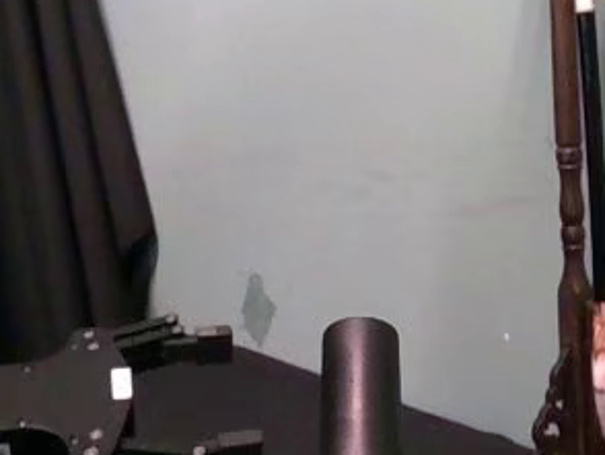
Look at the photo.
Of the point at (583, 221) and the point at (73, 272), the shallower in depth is the point at (583, 221).
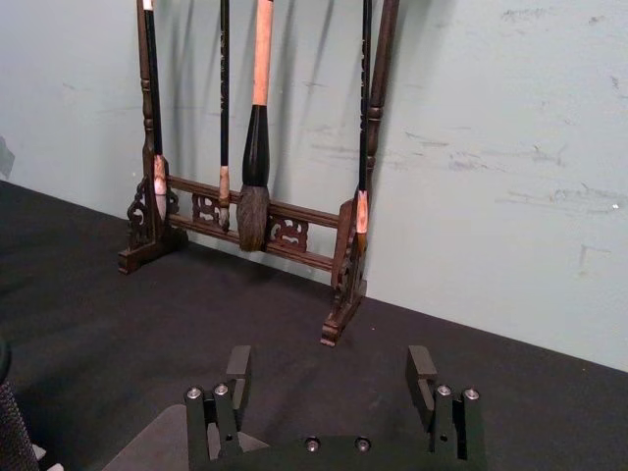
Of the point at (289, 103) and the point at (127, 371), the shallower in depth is the point at (127, 371).
